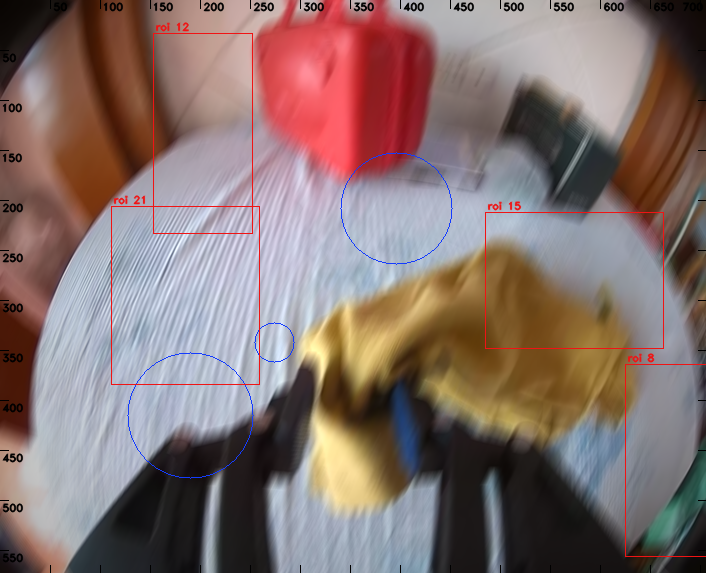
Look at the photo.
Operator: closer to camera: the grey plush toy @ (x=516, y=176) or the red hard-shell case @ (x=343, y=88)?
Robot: The red hard-shell case, it seems.
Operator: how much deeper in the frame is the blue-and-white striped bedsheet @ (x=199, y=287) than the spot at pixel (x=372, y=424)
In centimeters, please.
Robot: About 16 cm further away.
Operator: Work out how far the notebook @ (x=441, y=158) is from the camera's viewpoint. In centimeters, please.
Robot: 41 cm from the camera.
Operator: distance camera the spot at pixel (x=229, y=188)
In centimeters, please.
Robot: 36 cm.
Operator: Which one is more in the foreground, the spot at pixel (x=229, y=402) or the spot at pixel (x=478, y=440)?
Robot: I'd say the spot at pixel (x=478, y=440).
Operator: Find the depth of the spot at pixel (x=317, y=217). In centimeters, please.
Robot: I'd estimate 33 cm.
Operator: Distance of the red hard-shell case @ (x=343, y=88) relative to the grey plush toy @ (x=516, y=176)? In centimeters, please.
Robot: They're about 30 cm apart.
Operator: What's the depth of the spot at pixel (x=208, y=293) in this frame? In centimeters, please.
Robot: Maybe 27 cm.
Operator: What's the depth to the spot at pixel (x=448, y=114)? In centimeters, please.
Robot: The camera is 58 cm from the spot at pixel (x=448, y=114).
